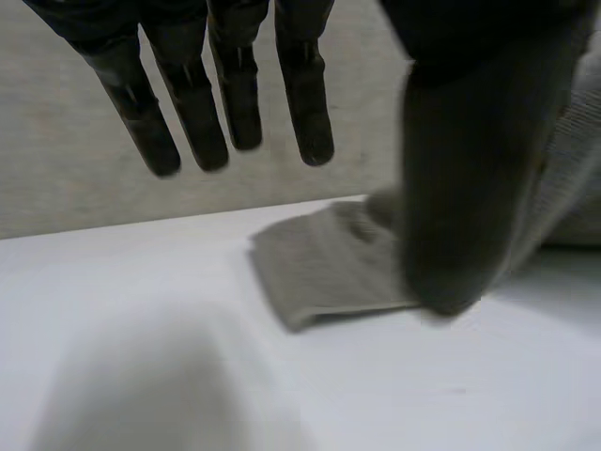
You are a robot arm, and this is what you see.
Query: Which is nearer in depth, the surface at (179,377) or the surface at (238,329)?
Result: the surface at (179,377)
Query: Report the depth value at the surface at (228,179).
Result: 62.0 cm
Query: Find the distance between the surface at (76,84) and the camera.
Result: 50.0 cm
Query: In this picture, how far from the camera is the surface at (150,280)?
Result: 40.3 cm
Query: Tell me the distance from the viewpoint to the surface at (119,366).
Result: 28.1 cm
